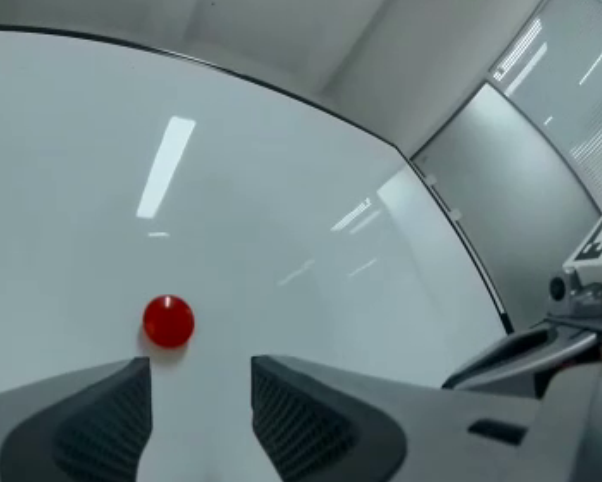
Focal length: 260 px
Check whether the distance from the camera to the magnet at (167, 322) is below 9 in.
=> Yes
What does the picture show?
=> A robot gripper's two dark fingers are open in front of a glossy whiteboard with a round red magnet-like object on it, with another board and a window with blinds to the right.
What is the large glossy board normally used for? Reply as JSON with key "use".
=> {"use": "writing and drawing on with dry-erase markers"}
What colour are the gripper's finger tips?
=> Dark grey or black
